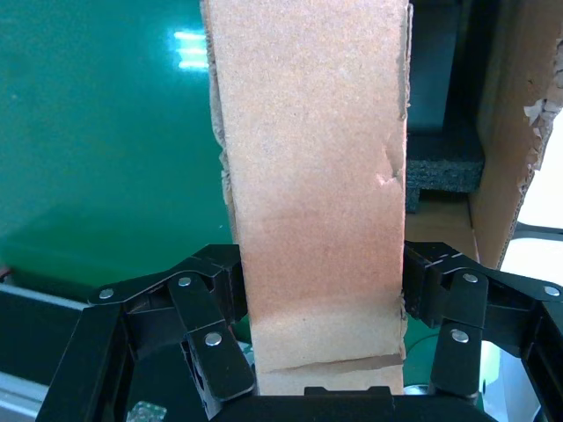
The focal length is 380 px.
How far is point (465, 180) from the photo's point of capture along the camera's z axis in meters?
0.465

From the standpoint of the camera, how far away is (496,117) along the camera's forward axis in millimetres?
430

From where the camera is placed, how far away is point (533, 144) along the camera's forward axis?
1.054 feet

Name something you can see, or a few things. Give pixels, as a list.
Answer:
- box [318,176]

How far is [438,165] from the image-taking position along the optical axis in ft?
1.546

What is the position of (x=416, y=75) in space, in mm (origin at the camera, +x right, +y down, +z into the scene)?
(177, -178, 496)

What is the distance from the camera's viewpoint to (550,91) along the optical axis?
29.9 centimetres

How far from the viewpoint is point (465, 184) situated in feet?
1.533

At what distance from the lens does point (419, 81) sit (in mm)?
498

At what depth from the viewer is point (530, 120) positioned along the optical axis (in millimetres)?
335
